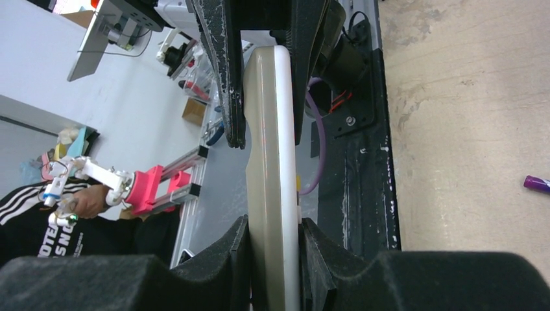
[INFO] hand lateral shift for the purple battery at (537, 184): 21.0 cm to the right.
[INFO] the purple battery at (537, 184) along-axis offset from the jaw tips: 5.7 cm.
